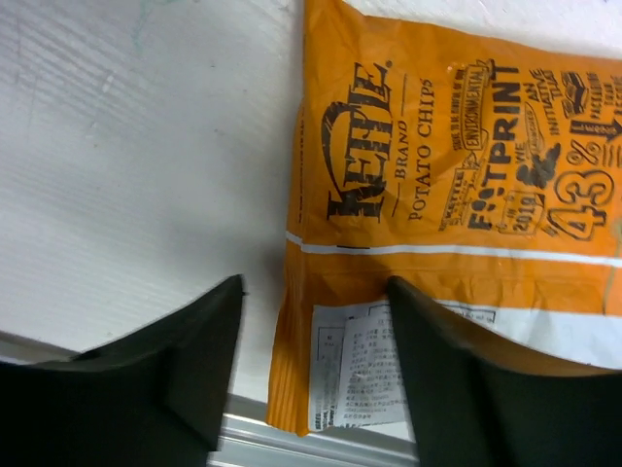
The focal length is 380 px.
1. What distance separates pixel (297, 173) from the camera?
14.7 cm
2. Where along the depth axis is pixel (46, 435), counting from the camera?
4.8 cm
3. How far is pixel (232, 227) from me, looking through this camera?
16.2 cm
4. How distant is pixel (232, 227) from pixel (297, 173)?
3.8 cm
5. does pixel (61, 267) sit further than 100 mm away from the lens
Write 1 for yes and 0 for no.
1
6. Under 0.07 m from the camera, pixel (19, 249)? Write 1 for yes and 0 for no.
0
